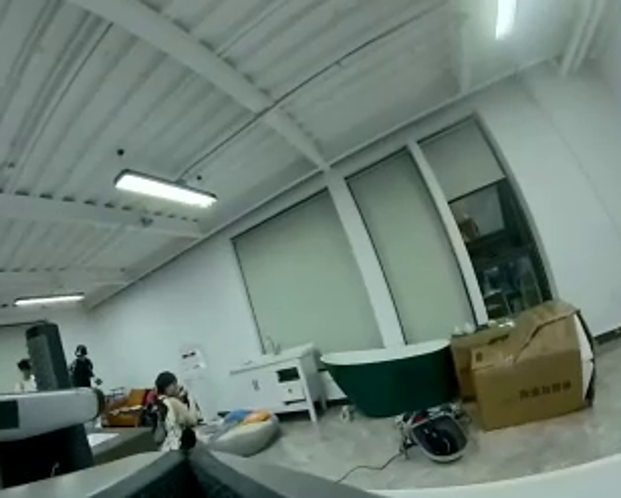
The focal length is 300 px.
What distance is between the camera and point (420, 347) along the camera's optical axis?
304.3cm

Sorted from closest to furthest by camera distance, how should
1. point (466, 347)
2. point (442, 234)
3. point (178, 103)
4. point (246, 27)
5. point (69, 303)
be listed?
point (246, 27), point (178, 103), point (466, 347), point (442, 234), point (69, 303)

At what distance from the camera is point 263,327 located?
4.03 metres

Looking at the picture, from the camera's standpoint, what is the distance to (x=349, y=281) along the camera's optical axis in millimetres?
3765

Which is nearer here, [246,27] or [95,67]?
[95,67]

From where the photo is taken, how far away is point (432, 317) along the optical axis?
345.7 cm

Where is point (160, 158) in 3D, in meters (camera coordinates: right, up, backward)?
(-1.322, 0.897, -2.607)

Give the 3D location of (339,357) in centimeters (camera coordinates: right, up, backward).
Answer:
(34.8, -112.6, -322.1)

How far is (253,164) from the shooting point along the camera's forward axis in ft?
11.35

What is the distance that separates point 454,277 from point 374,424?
175.3 centimetres

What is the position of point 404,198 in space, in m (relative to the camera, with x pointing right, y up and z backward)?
(1.065, 0.573, -3.697)

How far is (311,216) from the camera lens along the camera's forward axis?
399.9 cm

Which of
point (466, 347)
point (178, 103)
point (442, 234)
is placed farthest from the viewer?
point (442, 234)

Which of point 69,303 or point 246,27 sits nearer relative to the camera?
point 246,27

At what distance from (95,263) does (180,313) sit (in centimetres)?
160.4

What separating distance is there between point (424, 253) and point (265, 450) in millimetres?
2658

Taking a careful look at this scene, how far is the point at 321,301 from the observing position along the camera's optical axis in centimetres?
383.5

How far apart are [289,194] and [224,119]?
1.62 meters

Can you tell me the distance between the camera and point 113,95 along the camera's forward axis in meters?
1.74

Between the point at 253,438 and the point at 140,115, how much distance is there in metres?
3.02

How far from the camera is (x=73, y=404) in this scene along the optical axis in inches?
5.70

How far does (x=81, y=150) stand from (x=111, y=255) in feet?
8.22

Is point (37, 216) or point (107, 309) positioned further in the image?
point (107, 309)
